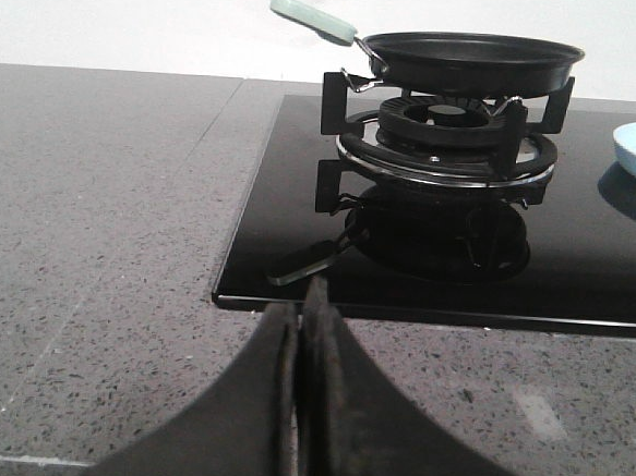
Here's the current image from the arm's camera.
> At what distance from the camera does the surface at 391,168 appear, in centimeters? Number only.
38.9
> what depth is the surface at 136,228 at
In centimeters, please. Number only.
31.3
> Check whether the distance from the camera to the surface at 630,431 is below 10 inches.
Yes
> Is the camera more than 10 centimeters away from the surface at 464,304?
Yes
